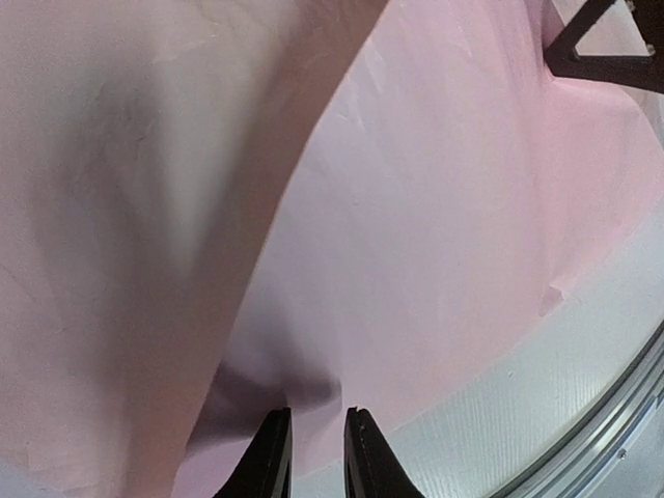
where's the paper at pixel (x=436, y=208) from the tool tip, lateral vertical and depth
I need it in m.
Answer: 0.051 meters to the right, then 0.035 meters up, then 0.084 meters forward
